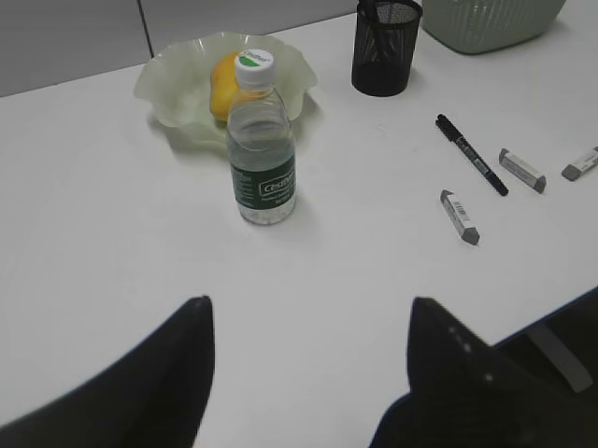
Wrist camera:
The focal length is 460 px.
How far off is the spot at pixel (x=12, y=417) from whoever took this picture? around 33.9 centimetres
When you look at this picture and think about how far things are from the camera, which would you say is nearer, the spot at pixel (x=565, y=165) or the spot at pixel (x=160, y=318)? the spot at pixel (x=160, y=318)
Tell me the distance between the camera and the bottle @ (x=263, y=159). around 40.0 centimetres
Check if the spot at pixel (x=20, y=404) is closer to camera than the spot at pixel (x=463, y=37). yep
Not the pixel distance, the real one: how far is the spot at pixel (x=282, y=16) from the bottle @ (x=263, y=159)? around 42.3 centimetres
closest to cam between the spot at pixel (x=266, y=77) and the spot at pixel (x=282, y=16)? the spot at pixel (x=266, y=77)
